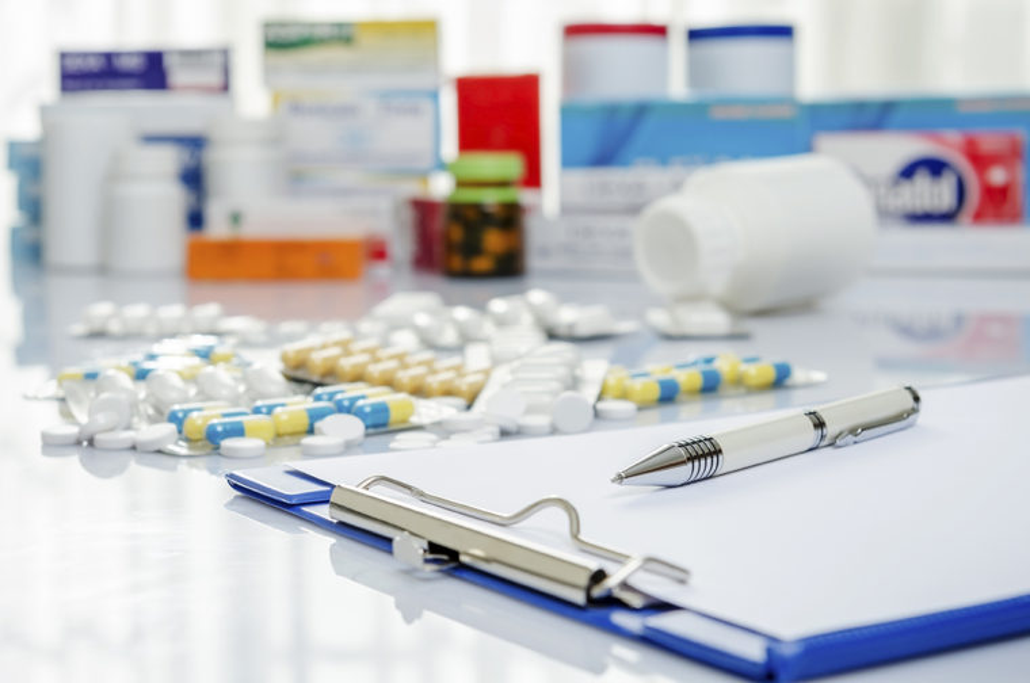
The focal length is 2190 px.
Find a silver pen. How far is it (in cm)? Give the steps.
Location: (777, 438)
Edge pixels: (611, 479), (918, 403)
Size in pixels = sqrt((918 - 611)^2 + (479 - 403)^2) = 316 px
Real size: about 10.0 cm
Distance from the camera = focal length * real size / size in pixels = 2190 * 10.0 / 316 = 69.3 cm
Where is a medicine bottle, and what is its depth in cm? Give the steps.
Location: (758, 233)
Edge pixels: (636, 252), (874, 214)
Size in pixels = sqrt((874 - 636)^2 + (252 - 214)^2) = 241 px
Real size: about 11.7 cm
Distance from the camera = focal length * real size / size in pixels = 2190 * 11.7 / 241 = 106.3 cm
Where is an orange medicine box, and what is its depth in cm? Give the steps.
Location: (275, 258)
Edge pixels: (187, 258), (363, 258)
Size in pixels = 363 - 187 = 176 px
Real size: about 10.0 cm
Distance from the camera = focal length * real size / size in pixels = 2190 * 10.0 / 176 = 124.4 cm
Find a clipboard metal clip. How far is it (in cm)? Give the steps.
Location: (495, 546)
Edge pixels: (330, 500), (685, 582)
Size in pixels = sqrt((685 - 330)^2 + (582 - 500)^2) = 364 px
Real size: about 10.4 cm
Distance from the camera = focal length * real size / size in pixels = 2190 * 10.4 / 364 = 62.6 cm
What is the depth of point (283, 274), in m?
1.242
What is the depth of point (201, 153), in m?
1.347
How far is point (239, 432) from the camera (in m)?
0.759
